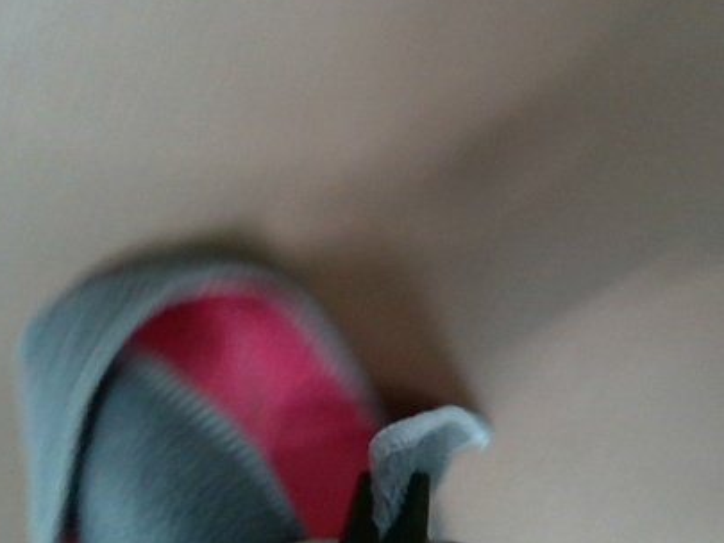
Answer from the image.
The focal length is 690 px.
Prompt: How far away from the viewer does the cloth at (208, 422) sit?
Response: 17 centimetres.

Prompt: Roughly how far is the cloth at (208, 422) from the spot at (133, 186) in the actual scene?
Response: 6 centimetres.

Prompt: Which object, the spot at (501, 324) or the spot at (388, 20), has more distance to the camera?
Response: The spot at (501, 324).

Prompt: The spot at (383, 15): less than 8 centimetres from camera? Yes or no?
Response: No.

Prompt: What's the z-distance of the spot at (521, 152) from the camera?
Response: 18 centimetres.

Prompt: What is the true 3D distance from the spot at (501, 324) to the spot at (383, 15)?
Response: 10 centimetres.

